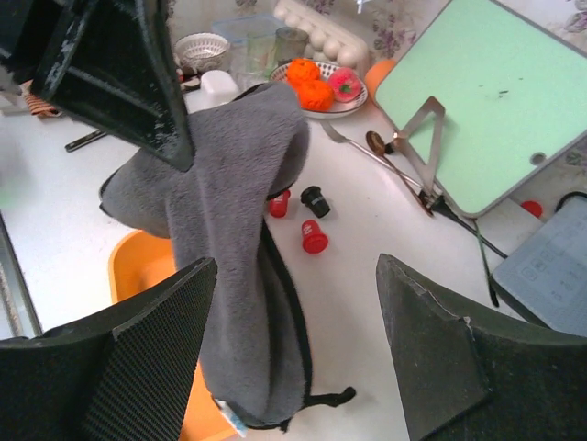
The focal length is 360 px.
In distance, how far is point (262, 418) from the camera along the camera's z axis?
253 mm

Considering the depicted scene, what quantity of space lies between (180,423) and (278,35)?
830 millimetres

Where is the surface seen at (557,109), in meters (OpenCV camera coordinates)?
(0.333, -0.144, 0.454)

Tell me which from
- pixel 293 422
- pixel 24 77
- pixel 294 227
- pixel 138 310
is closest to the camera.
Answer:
pixel 138 310

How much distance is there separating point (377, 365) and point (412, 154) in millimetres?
366

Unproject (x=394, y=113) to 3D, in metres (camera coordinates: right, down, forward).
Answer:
(0.181, -0.200, 0.660)

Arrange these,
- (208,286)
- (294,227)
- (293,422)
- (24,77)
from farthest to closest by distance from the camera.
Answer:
1. (294,227)
2. (293,422)
3. (24,77)
4. (208,286)

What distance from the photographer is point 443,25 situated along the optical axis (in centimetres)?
61.5

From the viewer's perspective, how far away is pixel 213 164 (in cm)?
20.5

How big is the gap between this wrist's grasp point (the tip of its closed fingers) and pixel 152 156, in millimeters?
125

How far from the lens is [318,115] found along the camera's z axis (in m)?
0.69

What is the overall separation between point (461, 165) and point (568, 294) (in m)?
0.22

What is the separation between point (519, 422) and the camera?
0.06 meters

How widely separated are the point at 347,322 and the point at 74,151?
50.7 cm

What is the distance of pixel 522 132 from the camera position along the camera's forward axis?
1.576 ft

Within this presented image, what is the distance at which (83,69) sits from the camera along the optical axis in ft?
0.59

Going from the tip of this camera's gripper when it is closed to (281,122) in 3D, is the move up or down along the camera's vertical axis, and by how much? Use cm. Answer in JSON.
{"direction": "up", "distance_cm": 7.5}

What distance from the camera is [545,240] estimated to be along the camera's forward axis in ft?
1.66

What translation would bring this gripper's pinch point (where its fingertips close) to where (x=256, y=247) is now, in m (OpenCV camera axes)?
(-0.018, -0.003, 0.062)

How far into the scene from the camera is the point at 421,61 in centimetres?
63.5

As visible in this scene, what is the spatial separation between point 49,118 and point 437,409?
0.76 metres

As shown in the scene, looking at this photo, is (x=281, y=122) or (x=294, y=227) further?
(x=294, y=227)

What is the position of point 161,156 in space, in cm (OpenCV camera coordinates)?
(-7.9, -3.9, 21.1)

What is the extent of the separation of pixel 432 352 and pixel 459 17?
0.67 meters

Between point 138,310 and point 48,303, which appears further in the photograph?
point 48,303

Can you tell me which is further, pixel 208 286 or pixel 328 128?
pixel 328 128

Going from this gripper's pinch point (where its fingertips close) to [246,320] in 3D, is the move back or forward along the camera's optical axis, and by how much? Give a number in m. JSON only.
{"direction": "forward", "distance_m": 0.073}
